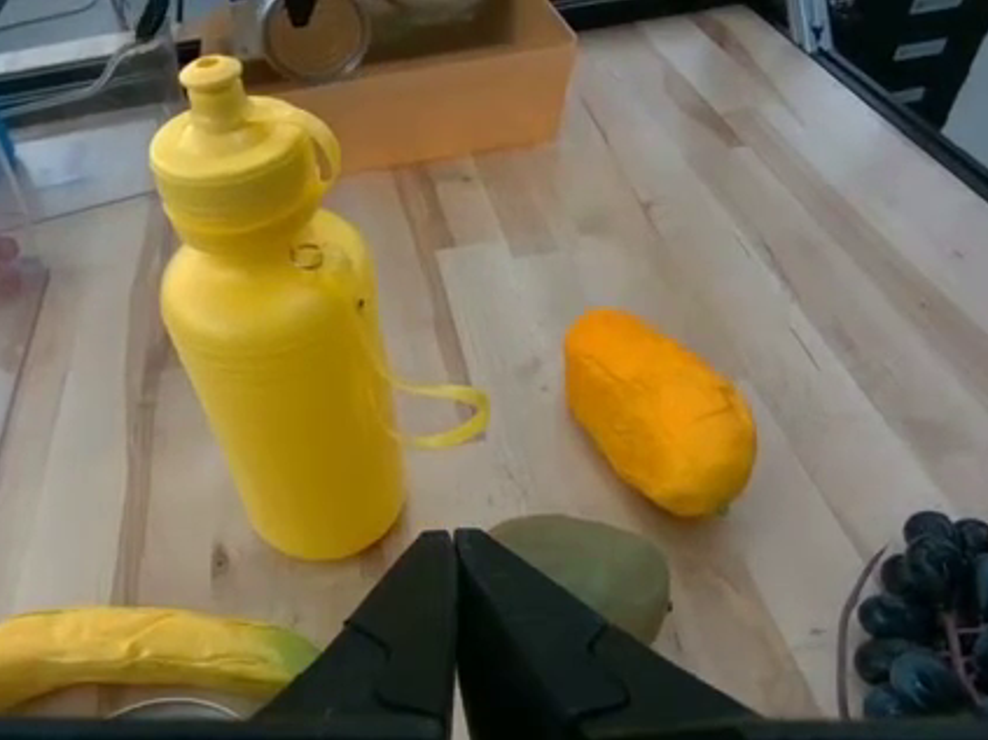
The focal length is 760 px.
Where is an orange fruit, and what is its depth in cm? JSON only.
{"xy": [657, 416], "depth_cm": 30.1}
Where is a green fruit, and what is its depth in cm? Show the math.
Position in the image: (589, 570)
Opposite edges: (536, 514), (671, 610)
Apparent span = sqrt((671 - 536)^2 + (610 - 514)^2) = 166 px
Physical span: about 5.7 cm
Distance from the camera = focal length * physical span / apparent span = 760 * 5.7 / 166 = 26.1 cm
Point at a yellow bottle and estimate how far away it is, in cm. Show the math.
Position in the image: (274, 348)
Opposite edges: (165, 323), (374, 289)
Apparent span = sqrt((374 - 165)^2 + (323 - 289)^2) = 212 px
Physical span: about 6.8 cm
Distance from the camera = focal length * physical span / apparent span = 760 * 6.8 / 212 = 24.4 cm
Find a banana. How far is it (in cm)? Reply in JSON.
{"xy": [75, 652], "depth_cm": 27.3}
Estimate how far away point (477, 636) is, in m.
0.09
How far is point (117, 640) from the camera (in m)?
0.27
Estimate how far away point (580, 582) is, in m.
0.26
